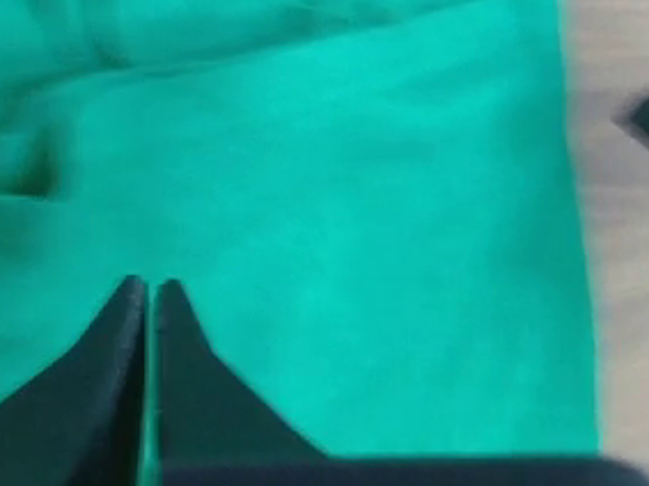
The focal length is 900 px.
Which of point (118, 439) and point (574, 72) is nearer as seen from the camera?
point (118, 439)

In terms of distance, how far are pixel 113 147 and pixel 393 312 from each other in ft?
0.40

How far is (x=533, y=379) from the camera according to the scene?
0.35 metres

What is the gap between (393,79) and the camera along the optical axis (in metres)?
0.29

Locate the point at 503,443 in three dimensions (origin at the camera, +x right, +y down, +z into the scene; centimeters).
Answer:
(6.3, 7.2, 34.0)

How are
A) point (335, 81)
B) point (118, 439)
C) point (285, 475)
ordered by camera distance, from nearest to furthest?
point (285, 475) → point (118, 439) → point (335, 81)

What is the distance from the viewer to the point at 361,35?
0.27 metres

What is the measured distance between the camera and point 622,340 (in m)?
0.42

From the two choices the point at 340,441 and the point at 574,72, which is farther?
the point at 574,72

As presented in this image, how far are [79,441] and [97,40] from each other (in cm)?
16.8

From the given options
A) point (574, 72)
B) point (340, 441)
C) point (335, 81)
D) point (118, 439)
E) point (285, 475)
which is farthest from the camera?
point (574, 72)

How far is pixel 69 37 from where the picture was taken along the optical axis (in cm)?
22.5

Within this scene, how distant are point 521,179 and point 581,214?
37mm

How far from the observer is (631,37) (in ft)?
1.34

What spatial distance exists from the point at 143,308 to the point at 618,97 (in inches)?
12.65

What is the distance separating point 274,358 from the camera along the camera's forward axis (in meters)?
0.27

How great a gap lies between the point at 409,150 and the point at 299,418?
93 mm

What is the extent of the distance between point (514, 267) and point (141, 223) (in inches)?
6.30

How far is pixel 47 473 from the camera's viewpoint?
0.234ft

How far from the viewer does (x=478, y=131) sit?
1.044 feet

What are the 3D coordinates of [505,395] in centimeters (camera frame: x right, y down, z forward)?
(6.4, 5.5, 34.2)

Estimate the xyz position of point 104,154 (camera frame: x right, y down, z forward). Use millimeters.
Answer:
(-56, -22, 221)

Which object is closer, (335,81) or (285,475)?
(285,475)
